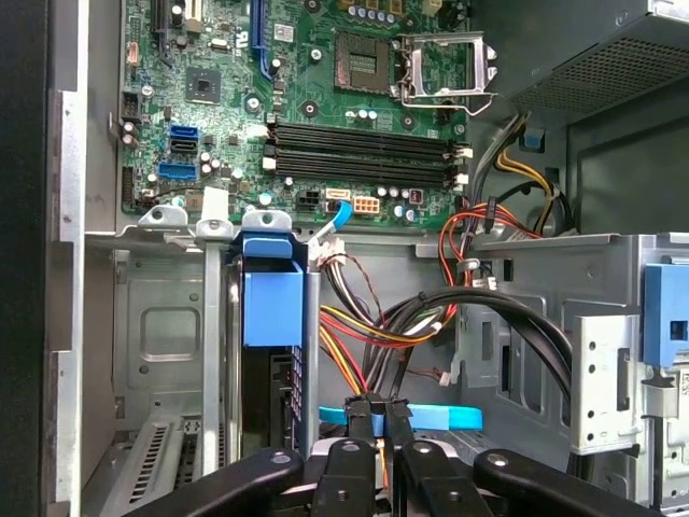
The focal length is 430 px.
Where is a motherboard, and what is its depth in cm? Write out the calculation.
Location: (266, 101)
Endpoints: (120, 115), (464, 115)
Apparent size = 464 - 120 = 344 px
Actual size ≈ 24.4 cm
Distance from the camera = focal length · actual size / apparent size = 430 · 24.4 / 344 = 30.5 cm
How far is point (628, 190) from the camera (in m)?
0.315
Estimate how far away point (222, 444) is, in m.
0.155
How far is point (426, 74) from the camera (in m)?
0.325
